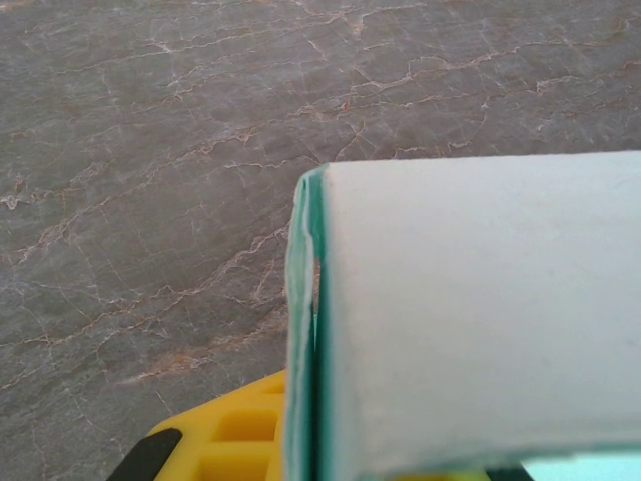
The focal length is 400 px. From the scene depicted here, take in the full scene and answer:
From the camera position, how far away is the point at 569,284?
2.82 inches

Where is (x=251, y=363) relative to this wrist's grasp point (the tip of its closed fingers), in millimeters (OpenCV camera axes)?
(-30, 20, 82)

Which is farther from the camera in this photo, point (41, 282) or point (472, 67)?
point (472, 67)

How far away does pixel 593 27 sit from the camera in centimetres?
31.7

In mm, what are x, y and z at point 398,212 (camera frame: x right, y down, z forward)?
(17, -6, 83)

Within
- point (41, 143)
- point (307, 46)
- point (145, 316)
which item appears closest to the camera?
point (145, 316)

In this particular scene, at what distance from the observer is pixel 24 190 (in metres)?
0.206

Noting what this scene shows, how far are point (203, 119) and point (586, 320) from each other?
0.224 metres

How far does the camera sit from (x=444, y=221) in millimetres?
82

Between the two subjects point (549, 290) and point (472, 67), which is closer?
point (549, 290)

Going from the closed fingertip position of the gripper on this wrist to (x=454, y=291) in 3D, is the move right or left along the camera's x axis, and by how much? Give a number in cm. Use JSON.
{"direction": "right", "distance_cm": 2.4}

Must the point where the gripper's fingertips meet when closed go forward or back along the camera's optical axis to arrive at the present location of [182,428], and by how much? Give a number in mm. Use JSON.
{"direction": "back", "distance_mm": 29}

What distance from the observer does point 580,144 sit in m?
0.256

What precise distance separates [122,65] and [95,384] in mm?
198

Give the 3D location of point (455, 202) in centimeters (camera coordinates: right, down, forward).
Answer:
(3.0, -0.8, 8.6)

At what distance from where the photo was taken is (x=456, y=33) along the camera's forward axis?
298 mm

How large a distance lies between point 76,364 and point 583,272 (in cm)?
18.8

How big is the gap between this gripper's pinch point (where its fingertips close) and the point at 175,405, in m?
0.100

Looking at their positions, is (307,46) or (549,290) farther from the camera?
(307,46)

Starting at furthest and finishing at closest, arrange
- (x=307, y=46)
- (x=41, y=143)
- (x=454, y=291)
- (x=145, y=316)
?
(x=307, y=46)
(x=41, y=143)
(x=145, y=316)
(x=454, y=291)

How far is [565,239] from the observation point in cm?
7.9

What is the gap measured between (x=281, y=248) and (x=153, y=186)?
79 mm

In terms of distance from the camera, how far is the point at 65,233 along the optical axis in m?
0.197

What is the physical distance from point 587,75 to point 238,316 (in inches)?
11.92

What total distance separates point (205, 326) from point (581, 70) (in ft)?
1.046

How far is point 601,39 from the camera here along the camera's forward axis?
0.311 meters

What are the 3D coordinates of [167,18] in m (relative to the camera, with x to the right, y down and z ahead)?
(-0.105, -0.159, 0.278)
